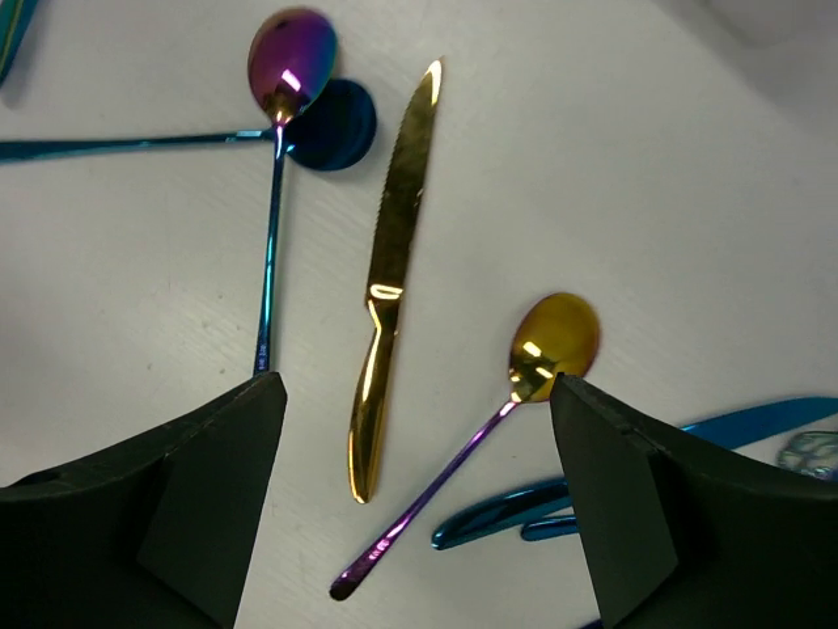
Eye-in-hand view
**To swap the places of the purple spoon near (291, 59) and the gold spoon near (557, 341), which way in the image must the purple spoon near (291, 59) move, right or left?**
Right.

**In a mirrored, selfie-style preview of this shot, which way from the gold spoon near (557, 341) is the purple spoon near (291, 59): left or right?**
Right.

